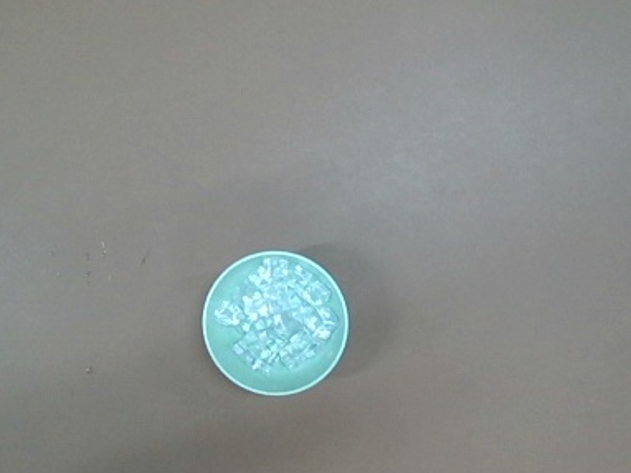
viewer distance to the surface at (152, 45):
64.2 centimetres
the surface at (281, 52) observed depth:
63.4 centimetres
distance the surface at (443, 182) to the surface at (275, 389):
25.8 centimetres
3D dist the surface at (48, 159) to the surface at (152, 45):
15.1 centimetres
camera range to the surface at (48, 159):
65.0 centimetres
